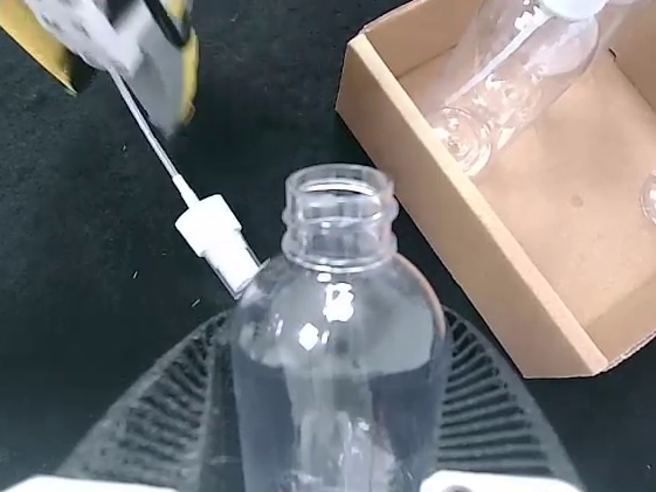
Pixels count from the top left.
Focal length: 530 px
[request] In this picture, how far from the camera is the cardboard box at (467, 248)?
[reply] 20.9 cm
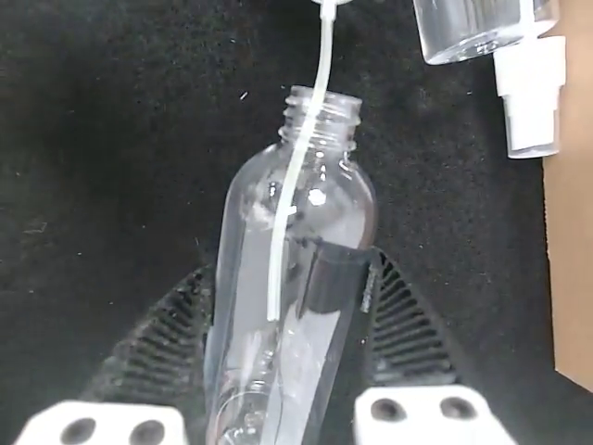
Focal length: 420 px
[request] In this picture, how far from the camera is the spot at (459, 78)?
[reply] 16.1 cm
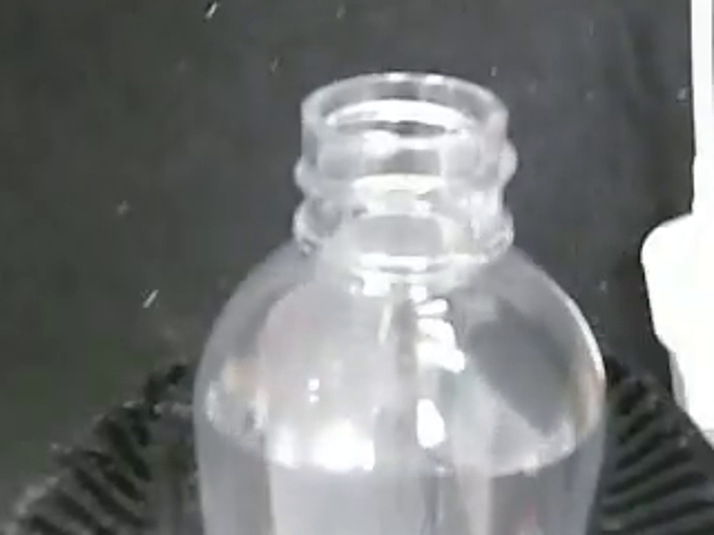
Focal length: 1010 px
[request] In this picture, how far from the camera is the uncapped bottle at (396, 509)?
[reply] 10.1 cm
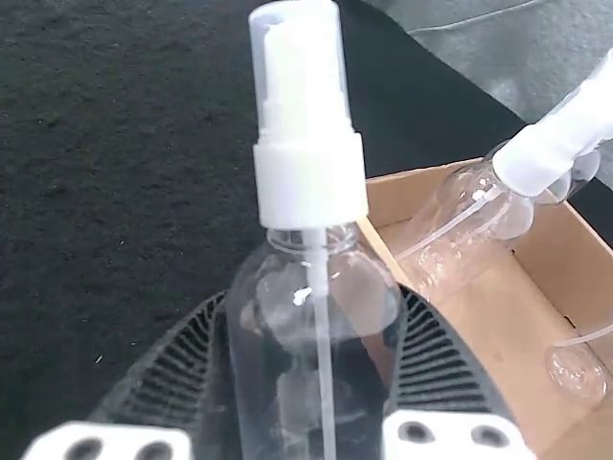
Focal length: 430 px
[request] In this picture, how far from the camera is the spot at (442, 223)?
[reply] 19.1 cm
